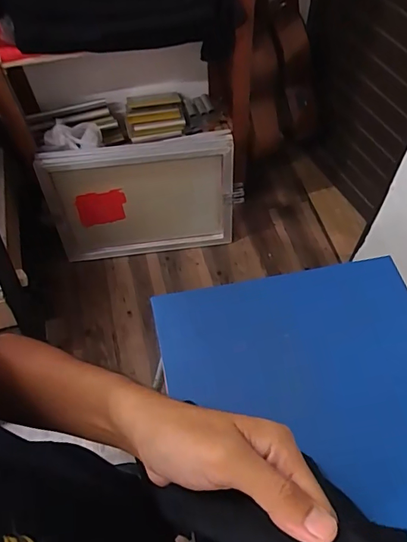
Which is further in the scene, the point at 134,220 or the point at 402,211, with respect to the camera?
the point at 134,220

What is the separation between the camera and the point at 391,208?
54.22 inches

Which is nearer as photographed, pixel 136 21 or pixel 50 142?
pixel 136 21

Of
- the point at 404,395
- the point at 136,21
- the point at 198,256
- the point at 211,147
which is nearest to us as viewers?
the point at 404,395

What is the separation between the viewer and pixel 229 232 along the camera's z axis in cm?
186.1

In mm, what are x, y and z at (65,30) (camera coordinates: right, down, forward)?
(-395, -687, 1287)

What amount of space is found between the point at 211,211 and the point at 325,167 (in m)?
0.63

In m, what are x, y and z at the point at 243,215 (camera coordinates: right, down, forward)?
(0.171, -0.236, 1.898)

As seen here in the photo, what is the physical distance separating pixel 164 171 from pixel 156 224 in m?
0.27

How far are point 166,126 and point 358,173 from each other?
880mm

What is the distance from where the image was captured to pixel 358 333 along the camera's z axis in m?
0.83

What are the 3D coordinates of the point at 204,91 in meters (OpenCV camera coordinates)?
(0.006, -0.773, 1.932)

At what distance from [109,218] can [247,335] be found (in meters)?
1.09

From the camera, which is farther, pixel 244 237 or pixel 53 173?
pixel 244 237

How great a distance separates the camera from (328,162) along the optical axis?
2.01 metres

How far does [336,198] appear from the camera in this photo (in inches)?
83.18

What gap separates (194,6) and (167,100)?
0.64 m

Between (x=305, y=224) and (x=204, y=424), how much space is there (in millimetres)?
1821

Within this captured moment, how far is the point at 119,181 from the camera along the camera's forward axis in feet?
5.35

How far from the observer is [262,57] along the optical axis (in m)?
1.56

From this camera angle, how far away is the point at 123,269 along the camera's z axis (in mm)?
1784

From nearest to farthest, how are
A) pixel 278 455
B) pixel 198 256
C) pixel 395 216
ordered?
pixel 278 455 < pixel 395 216 < pixel 198 256

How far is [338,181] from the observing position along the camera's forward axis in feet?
6.78
